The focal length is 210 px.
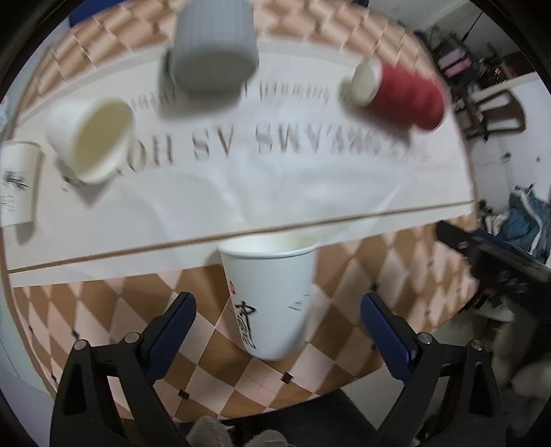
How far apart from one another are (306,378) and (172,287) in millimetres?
184

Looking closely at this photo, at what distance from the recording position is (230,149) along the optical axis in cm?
18.4

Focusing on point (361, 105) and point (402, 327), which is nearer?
point (402, 327)

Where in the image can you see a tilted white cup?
[91, 138]

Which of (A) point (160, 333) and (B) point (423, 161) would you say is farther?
(B) point (423, 161)

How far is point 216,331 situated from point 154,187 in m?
0.149

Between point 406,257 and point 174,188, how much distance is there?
0.924 feet

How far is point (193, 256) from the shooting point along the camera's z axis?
178mm

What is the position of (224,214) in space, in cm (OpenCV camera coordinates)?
(-4.8, -1.6, 18.4)

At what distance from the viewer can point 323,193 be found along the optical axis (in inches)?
8.17

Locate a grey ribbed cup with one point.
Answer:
(214, 45)

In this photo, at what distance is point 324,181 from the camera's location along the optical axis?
0.682ft

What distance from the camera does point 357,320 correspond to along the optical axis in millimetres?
223

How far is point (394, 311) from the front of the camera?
0.782 ft

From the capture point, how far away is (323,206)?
0.208 meters

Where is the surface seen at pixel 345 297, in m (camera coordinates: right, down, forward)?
(0.075, 0.071, 0.217)

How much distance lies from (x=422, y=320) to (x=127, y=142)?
1.507ft

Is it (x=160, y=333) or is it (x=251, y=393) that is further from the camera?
(x=251, y=393)

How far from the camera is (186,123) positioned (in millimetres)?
172
